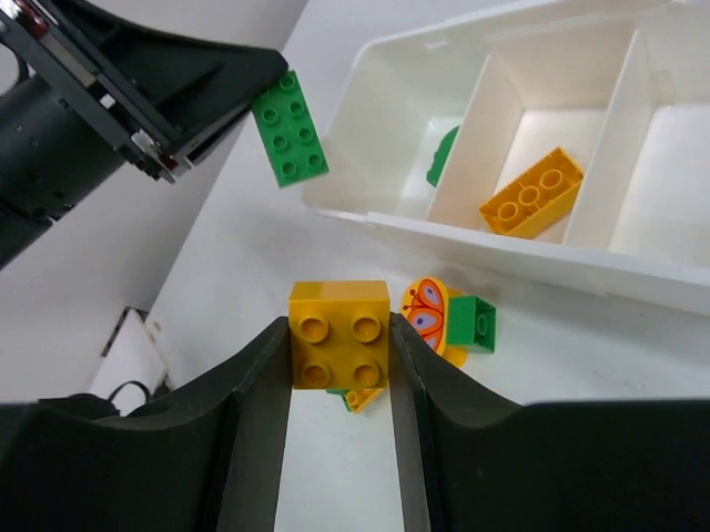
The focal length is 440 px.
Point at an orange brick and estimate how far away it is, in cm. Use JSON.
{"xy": [533, 192], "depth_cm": 27.8}
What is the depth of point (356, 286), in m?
0.147
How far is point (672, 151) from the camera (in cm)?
24.9
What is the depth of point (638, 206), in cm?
25.2
